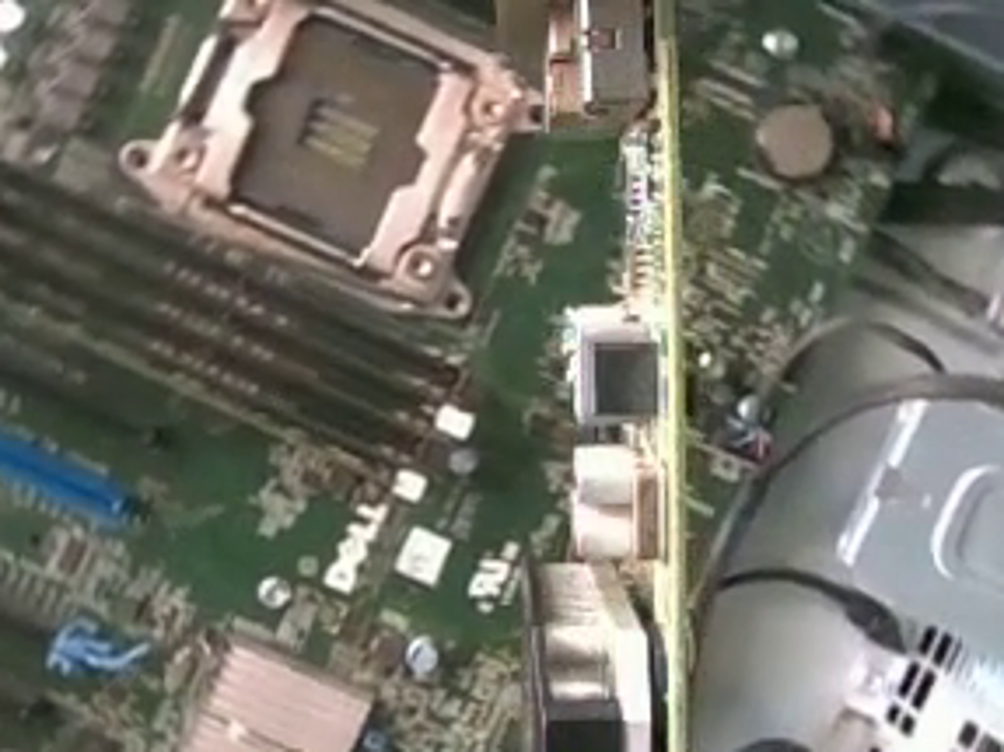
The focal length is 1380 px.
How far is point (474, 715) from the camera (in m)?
0.381
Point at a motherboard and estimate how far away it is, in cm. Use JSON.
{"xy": [96, 480], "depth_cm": 36.9}
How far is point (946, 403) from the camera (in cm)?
30.2
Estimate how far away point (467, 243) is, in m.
0.377
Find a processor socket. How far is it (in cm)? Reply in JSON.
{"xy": [337, 134], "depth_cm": 37.3}
